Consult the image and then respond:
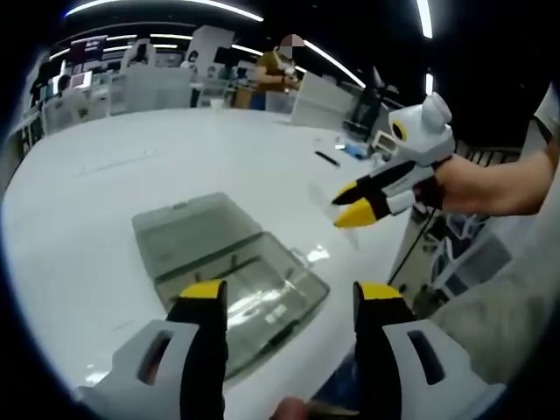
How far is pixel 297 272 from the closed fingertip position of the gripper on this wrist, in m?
0.111

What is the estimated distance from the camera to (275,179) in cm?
46.7

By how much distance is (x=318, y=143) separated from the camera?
0.923m

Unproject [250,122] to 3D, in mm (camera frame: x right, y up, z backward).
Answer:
(-198, 427, -901)

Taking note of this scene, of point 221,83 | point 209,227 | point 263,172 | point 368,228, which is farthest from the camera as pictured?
point 221,83

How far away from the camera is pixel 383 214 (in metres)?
0.192

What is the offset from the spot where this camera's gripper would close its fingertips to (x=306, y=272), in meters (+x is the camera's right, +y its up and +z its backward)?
(0.025, -0.035, -0.093)

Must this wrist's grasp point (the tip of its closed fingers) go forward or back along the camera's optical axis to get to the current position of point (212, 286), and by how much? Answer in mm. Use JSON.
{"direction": "back", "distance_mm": 31}

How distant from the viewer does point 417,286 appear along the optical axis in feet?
4.246

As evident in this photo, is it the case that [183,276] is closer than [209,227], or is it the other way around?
[183,276]

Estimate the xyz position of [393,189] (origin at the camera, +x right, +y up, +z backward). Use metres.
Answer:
(0.117, 0.015, -0.184)

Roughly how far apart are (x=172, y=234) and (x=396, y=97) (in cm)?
558.7

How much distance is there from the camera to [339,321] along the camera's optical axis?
212 mm

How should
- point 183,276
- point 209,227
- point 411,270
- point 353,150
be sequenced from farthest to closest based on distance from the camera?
point 411,270 → point 353,150 → point 209,227 → point 183,276

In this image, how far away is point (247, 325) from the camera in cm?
17.6

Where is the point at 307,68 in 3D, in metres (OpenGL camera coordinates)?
(0.511, 3.579, -3.994)

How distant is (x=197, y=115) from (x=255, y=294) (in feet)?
2.966

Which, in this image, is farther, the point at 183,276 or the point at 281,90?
the point at 281,90

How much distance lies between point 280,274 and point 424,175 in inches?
8.91

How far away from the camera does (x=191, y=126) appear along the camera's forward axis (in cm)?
63.0

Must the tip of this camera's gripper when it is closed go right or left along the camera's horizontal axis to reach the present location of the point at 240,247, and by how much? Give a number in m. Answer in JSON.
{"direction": "left", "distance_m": 0.057}

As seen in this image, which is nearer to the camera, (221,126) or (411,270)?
(221,126)

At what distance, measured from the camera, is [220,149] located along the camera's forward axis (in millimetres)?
520

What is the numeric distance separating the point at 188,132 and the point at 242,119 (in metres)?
0.408

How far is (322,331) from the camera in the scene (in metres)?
0.195

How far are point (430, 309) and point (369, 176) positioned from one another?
1.704 m

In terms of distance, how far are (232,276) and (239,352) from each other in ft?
0.334
